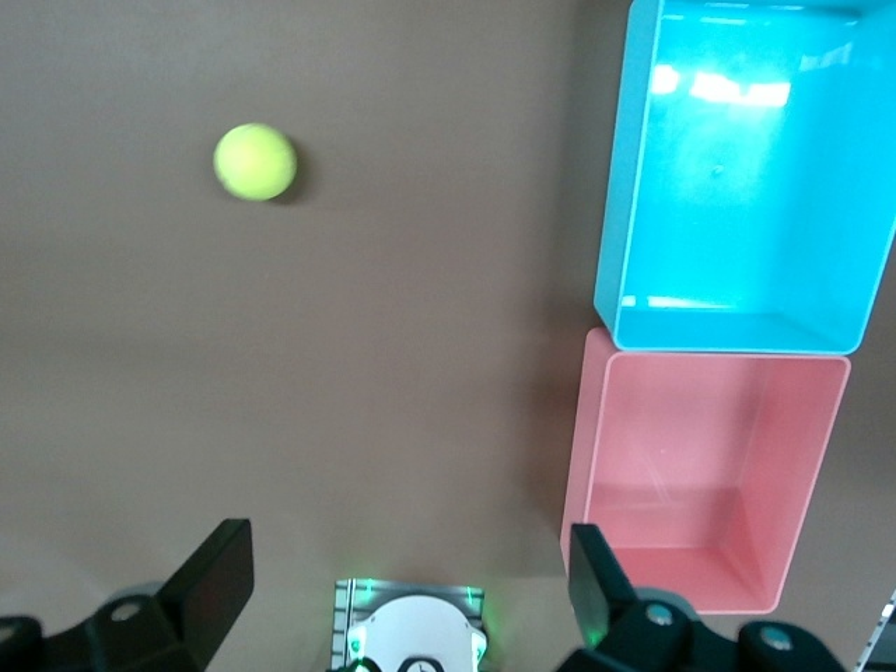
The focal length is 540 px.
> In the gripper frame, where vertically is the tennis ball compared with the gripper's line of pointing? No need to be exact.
Nudge it 0.19 meters up.
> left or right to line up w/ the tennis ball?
The tennis ball? left.
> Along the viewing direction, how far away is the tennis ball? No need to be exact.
It's about 0.48 meters away.
